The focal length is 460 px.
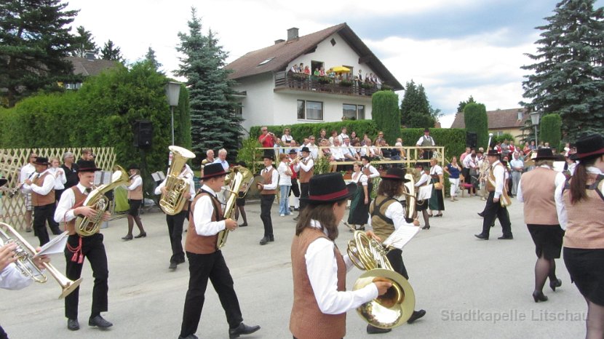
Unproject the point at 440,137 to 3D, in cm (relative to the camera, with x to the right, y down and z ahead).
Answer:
(704, -165, 2336)

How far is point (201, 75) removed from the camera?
80.9ft

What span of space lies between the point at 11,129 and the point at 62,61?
11.5 m

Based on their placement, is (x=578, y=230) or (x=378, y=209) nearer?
(x=578, y=230)

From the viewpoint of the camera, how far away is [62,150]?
13148 mm

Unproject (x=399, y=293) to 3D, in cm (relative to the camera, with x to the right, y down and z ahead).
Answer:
(57, 72, 269)

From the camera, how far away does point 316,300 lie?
258 centimetres

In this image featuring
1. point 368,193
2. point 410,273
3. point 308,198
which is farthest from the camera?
point 368,193

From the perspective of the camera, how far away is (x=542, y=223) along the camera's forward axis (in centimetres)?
579

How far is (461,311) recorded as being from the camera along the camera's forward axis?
5.35m

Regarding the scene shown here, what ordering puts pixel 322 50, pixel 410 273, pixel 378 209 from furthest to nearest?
pixel 322 50
pixel 410 273
pixel 378 209

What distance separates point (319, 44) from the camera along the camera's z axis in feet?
104

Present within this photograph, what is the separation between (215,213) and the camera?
4.65 metres

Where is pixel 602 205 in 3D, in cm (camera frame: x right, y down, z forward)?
(236, 28, 361)

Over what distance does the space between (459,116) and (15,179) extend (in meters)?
66.1

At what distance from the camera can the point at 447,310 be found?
541 centimetres

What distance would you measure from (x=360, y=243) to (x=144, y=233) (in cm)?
859

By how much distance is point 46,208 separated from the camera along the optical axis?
30.9 feet

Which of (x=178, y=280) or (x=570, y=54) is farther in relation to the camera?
(x=570, y=54)

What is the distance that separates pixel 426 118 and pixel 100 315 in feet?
172

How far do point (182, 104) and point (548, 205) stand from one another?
1170 centimetres

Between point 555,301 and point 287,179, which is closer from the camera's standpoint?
point 555,301

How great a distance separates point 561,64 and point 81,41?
109 ft
